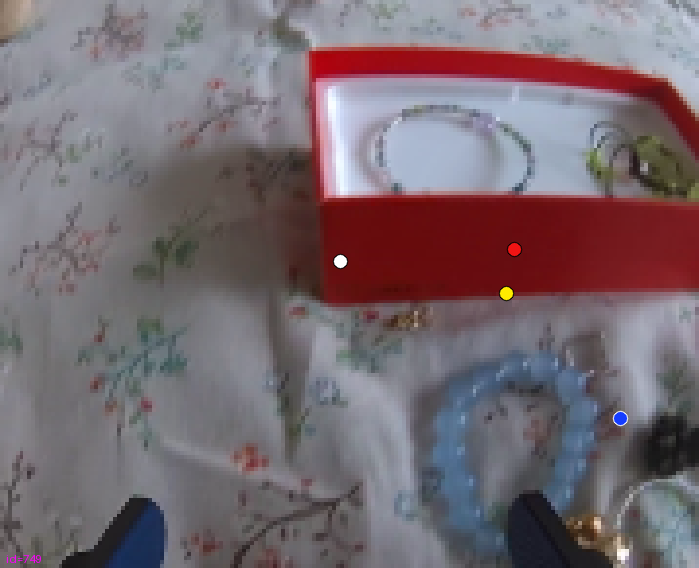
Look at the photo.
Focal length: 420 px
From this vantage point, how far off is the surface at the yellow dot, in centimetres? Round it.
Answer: 19 cm
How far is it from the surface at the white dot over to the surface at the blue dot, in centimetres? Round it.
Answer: 12 cm
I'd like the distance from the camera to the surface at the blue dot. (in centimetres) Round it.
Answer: 16 cm
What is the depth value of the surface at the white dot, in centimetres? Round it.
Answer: 16 cm
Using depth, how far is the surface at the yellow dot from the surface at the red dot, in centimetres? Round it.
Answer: 3 cm
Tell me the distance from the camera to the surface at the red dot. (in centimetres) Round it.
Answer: 16 cm
